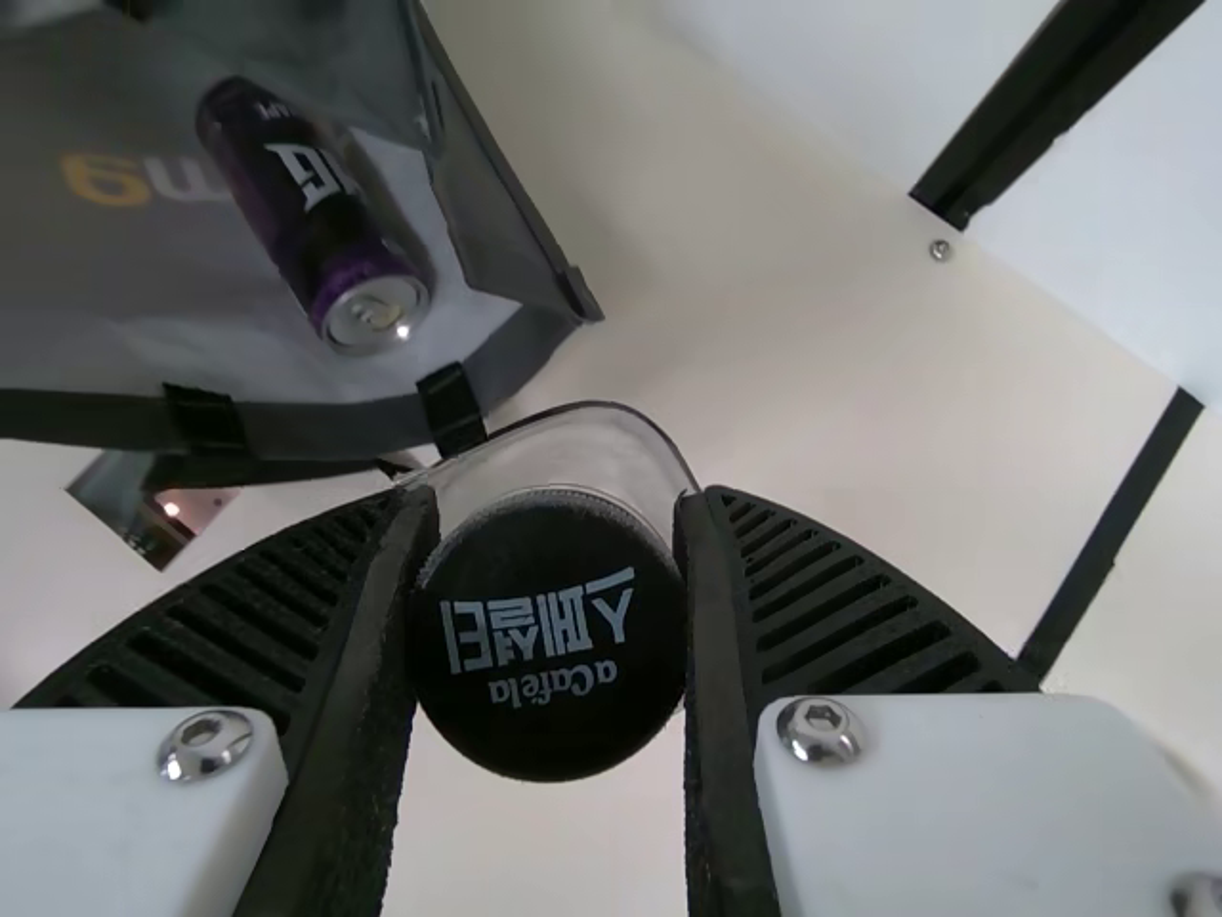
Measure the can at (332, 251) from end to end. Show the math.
Physical span ≈ 16.1 cm
Endpoints: (213, 87), (399, 344)
Span in pixels = √((399 - 213)² + (344 - 87)²) = 317 px
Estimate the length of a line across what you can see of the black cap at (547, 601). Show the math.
Physical span ≈ 3.8 cm
Endpoints: (547, 490), (547, 780)
Span in pixels = 780 - 490 = 290 px
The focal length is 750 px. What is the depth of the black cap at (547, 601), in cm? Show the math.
Distance = focal length × physical span / span in pixels = 750 × 3.8 / 290 = 9.8 cm
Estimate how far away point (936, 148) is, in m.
0.42
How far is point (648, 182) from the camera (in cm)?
44.7
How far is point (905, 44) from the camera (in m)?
0.38
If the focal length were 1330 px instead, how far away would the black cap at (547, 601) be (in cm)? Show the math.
Distance = focal length × physical span / span in pixels = 1330 × 3.8 / 290 = 17.4 cm
